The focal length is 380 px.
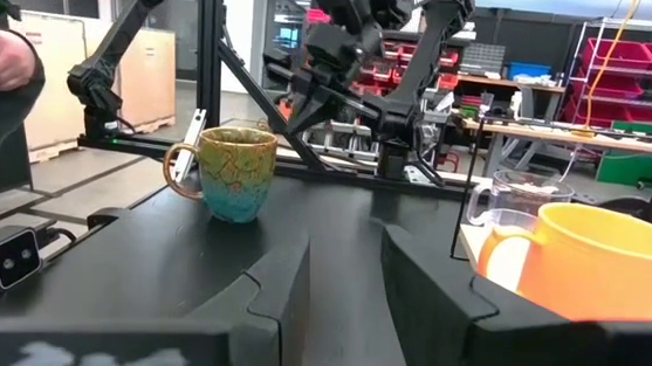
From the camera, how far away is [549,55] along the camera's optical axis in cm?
365.4

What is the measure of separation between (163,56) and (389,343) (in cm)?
388.3

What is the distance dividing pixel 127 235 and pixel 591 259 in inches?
17.82

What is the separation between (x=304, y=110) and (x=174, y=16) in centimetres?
432.5

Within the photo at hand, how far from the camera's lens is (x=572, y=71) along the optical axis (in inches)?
143.26

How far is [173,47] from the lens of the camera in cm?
368.6

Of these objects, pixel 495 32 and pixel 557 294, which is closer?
pixel 557 294

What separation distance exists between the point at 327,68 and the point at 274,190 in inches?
9.61

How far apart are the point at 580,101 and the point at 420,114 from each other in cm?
369.9

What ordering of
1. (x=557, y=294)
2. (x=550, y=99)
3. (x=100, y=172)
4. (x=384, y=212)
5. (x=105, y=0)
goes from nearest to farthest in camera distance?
(x=557, y=294), (x=384, y=212), (x=100, y=172), (x=550, y=99), (x=105, y=0)

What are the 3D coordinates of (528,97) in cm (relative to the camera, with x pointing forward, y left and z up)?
(331.7, -175.5, 74.4)

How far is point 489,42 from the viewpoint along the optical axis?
3.683 metres

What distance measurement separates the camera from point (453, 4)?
70.1cm

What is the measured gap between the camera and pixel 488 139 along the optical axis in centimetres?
267.8

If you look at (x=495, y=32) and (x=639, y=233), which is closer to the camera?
(x=639, y=233)

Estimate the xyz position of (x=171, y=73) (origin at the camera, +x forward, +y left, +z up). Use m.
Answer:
(3.698, 1.559, 1.110)

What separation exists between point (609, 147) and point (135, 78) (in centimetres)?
358.3

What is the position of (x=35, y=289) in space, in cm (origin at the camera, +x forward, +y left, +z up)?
(33.5, 26.8, -9.8)

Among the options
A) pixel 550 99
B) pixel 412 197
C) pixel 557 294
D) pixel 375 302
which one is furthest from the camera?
pixel 550 99

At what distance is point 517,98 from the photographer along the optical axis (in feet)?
8.995

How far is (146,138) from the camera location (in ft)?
2.560

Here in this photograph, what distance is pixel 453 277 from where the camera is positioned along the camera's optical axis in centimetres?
7.3

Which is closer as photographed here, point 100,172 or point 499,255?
point 499,255
